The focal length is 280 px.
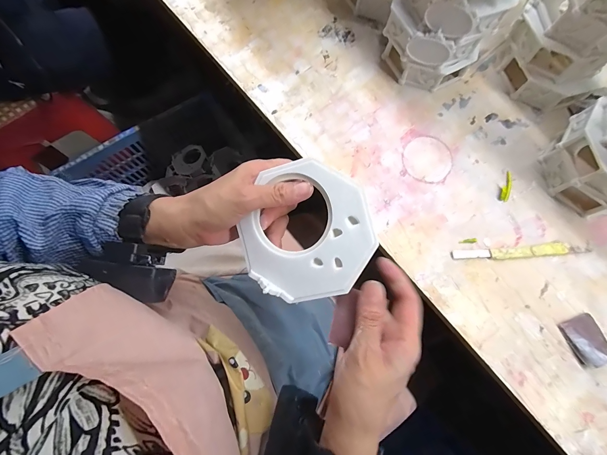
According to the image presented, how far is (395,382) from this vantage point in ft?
0.711

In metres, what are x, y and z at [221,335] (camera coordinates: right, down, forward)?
(-0.092, 0.122, 0.321)

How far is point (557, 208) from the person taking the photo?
0.354 meters

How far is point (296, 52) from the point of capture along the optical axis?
0.407m

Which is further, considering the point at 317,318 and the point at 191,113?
the point at 191,113

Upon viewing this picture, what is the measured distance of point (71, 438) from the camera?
5.96 inches

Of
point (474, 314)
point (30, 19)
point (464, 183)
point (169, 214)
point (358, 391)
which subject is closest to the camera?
point (358, 391)

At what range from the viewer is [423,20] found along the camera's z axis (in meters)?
0.320

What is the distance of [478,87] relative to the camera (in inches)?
15.55

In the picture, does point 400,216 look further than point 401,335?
Yes

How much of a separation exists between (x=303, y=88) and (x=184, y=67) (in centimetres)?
90.8

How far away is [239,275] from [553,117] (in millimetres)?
483

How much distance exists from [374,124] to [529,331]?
30.5 cm

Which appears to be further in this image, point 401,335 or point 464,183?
point 464,183

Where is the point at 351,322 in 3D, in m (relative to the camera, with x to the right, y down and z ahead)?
(0.041, 0.081, 0.242)

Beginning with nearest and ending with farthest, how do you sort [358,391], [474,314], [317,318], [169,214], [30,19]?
[358,391] < [169,214] < [474,314] < [317,318] < [30,19]

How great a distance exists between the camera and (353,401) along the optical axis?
214 millimetres

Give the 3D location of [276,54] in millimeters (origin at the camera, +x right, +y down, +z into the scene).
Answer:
(-38, -248, 407)

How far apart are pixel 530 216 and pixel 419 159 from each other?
0.495ft

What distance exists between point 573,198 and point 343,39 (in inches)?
14.61

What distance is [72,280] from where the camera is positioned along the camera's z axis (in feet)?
0.681

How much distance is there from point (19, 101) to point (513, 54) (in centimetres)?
101.6

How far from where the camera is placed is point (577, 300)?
0.326 m
